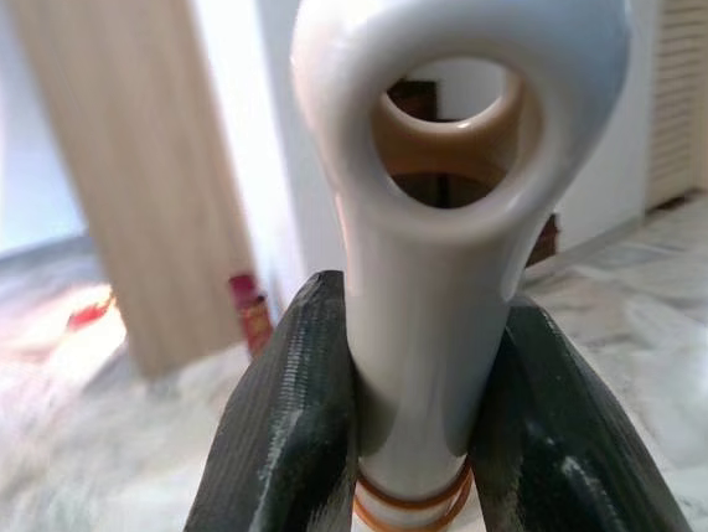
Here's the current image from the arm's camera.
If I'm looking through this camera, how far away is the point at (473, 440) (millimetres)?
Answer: Roughly 79 mm.
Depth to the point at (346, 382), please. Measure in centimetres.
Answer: That's 6.6 cm.
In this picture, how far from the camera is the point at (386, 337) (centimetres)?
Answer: 6.1 cm, roughly.
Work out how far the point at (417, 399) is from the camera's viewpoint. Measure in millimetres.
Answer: I'd estimate 67 mm.
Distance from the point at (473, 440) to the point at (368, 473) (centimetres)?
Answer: Close to 1.7 cm.
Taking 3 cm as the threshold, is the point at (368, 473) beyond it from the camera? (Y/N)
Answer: Y
